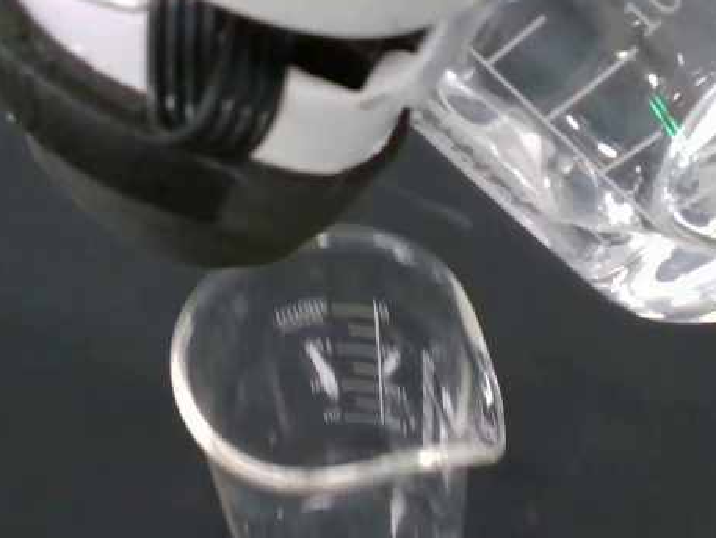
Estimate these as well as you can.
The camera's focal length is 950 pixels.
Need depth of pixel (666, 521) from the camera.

It's 0.285m away.

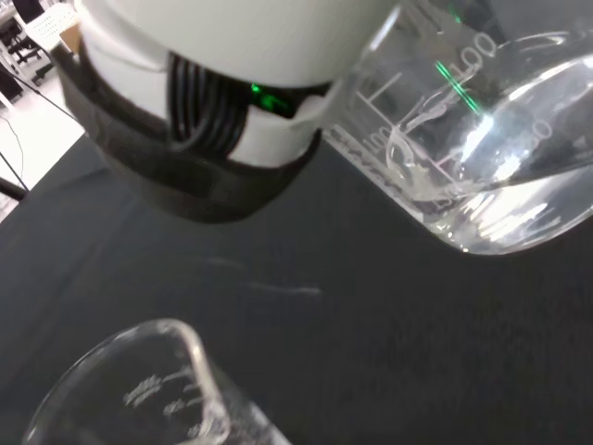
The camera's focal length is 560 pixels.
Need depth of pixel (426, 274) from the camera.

It's 0.306m away.

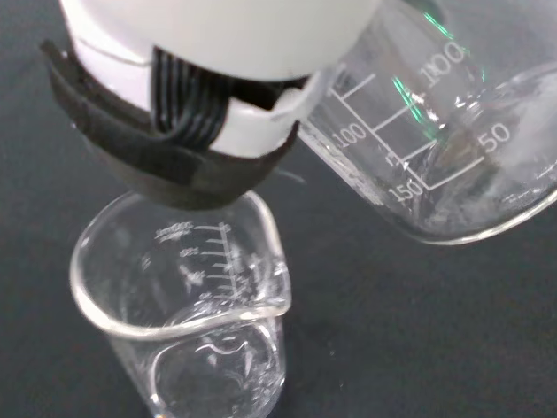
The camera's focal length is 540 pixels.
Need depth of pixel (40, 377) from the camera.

It's 0.262m away.

